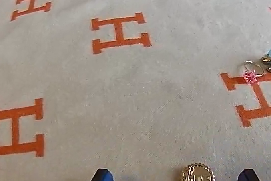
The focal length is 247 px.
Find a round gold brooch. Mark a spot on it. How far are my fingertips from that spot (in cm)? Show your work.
Where the fingertips would meet: at (172, 176), depth: about 13.1 cm
Round gold brooch: at (198, 180), depth: about 13.5 cm
Forward = object depth - fingertip depth = 13.5 - 13.1 = 0.4 cm
Right of the fingertips: about 1.5 cm
Down from the fingertips: about 0.4 cm
Straight-line distance = sqrt(forward^2 + right^2 + down^2) = sqrt(0.4^2 + 1.5^2 + 0.4^2) = 1.6 cm
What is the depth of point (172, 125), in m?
0.154
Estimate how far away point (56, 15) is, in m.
0.200
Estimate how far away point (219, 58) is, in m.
0.183
